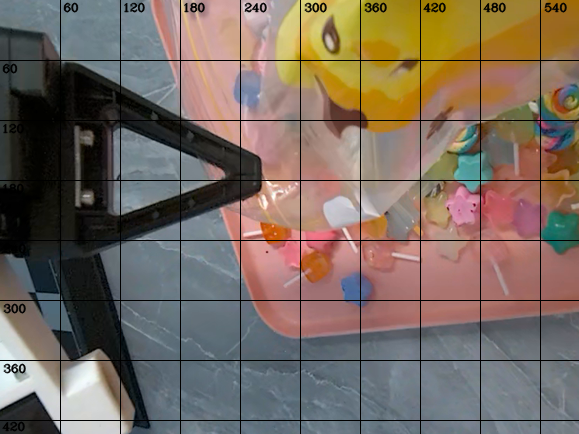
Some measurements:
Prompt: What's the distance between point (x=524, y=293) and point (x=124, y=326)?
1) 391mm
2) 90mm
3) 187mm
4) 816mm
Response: 1) 391mm

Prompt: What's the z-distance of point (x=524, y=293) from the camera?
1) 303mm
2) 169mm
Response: 1) 303mm

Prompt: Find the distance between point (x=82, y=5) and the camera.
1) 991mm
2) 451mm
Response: 2) 451mm

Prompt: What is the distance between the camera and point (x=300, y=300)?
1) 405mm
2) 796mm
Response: 1) 405mm

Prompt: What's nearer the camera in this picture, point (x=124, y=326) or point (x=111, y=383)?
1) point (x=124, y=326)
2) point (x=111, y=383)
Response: 2) point (x=111, y=383)

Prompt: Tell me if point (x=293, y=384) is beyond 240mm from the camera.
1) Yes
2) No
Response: 1) Yes

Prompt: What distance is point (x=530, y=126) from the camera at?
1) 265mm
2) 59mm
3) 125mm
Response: 1) 265mm

